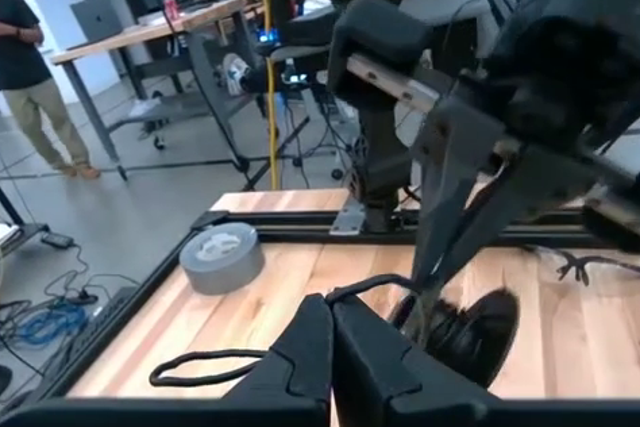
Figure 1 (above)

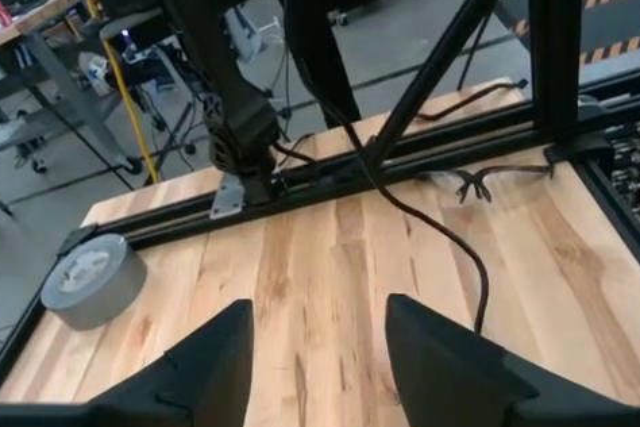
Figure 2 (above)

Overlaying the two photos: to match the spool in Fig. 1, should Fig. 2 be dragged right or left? Right.
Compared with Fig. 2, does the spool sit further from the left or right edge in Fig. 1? Left.
